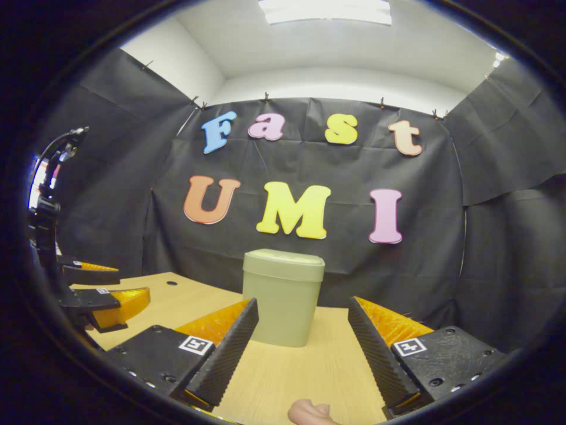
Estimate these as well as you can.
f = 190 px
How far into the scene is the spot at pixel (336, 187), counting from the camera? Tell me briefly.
Seen from the camera, the spot at pixel (336, 187) lies at a depth of 93.4 centimeters.
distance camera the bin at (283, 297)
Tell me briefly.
From the viewpoint of this photo, the bin at (283, 297) is 41.3 centimeters away.
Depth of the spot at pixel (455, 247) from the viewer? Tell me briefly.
From the lens, the spot at pixel (455, 247) is about 63.7 centimeters away.
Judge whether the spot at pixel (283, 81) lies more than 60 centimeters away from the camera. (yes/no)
yes
